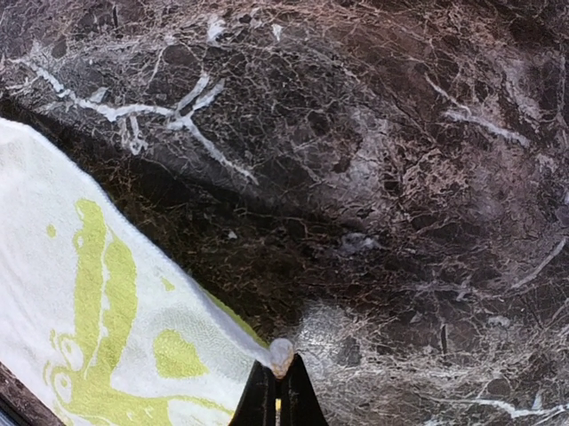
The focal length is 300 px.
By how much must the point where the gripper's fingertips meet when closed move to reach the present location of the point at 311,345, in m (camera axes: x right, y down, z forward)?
(0.017, 0.011, 0.043)

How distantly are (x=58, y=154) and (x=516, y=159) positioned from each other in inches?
9.63

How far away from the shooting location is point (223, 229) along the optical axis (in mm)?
137

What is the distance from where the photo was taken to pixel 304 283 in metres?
0.133

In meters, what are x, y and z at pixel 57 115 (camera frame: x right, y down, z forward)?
(-0.135, -0.060, 0.148)

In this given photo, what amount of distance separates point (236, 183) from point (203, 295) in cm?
5.6

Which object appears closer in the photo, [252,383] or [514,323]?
[252,383]

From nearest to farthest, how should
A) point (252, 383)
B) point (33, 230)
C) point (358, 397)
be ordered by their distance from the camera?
point (252, 383)
point (358, 397)
point (33, 230)

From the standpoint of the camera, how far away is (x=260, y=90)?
0.126 m

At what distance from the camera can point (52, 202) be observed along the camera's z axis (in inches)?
6.05

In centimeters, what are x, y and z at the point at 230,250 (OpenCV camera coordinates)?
(-2.1, 1.7, 13.7)

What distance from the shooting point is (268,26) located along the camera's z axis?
4.80 inches

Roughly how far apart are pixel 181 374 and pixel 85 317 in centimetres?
7.3

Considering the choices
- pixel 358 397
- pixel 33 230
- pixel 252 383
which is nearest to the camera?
pixel 252 383

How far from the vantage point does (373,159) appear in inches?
4.80

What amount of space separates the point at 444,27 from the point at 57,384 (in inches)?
13.63

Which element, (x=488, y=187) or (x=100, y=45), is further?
(x=100, y=45)

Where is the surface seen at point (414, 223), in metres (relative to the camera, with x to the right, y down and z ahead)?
(0.059, 0.004, 0.122)

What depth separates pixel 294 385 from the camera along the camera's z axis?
0.238ft

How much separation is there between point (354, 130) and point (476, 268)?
0.085 metres

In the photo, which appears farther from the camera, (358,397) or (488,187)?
(358,397)

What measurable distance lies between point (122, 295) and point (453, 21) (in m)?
0.221

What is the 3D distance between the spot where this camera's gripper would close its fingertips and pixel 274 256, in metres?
0.052

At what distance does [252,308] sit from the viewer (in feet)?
0.457

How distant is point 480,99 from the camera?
0.109 meters

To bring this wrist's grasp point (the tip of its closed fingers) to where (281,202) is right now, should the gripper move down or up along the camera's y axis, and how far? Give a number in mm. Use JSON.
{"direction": "up", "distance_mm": 57}

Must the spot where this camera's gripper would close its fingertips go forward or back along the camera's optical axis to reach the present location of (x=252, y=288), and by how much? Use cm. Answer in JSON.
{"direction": "forward", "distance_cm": 4.4}
